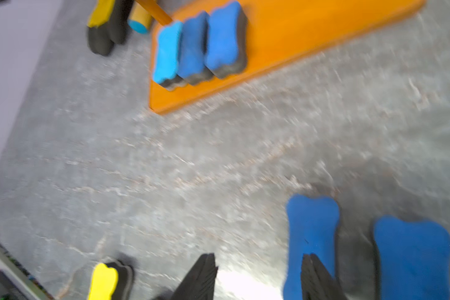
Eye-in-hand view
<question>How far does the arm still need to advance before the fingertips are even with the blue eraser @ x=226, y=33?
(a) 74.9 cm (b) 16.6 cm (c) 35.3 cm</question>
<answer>b</answer>
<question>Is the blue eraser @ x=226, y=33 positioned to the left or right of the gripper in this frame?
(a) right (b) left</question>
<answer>b</answer>
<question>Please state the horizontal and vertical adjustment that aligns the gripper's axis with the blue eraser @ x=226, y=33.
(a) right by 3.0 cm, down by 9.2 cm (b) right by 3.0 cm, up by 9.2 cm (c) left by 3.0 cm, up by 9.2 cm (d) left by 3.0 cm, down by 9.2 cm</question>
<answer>c</answer>
